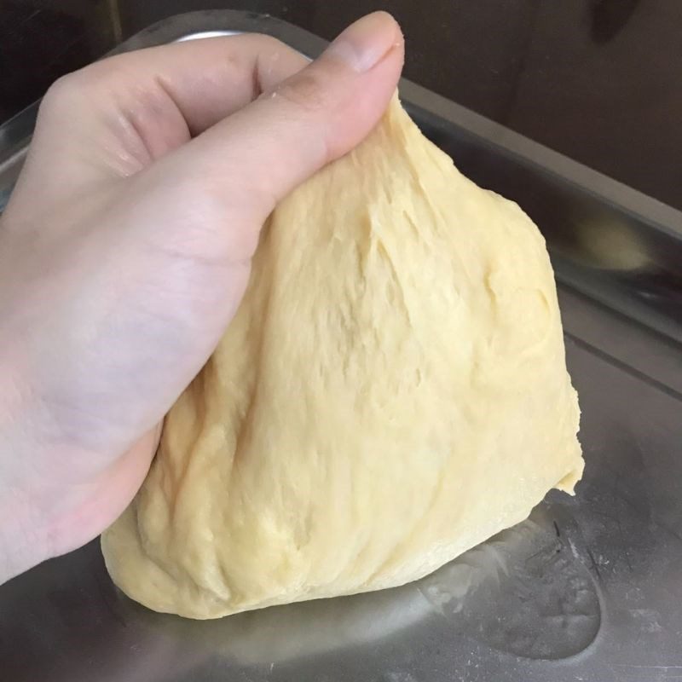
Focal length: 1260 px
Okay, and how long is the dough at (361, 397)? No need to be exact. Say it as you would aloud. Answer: Sixteen centimetres
